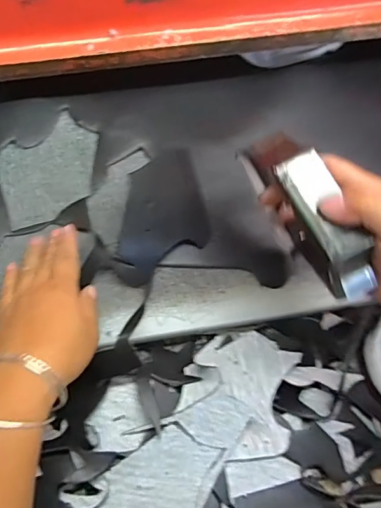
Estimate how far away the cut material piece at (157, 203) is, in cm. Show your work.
Endpoints: (160, 151), (159, 264)
True span: about 11.1 cm
Span in the image = sqrt((160 - 159)^2 + (264 - 151)^2) = 113 px
Focal length: about 460 px
Depth = focal length * true span / span in the image = 460 * 11.1 / 113 = 45.2 cm
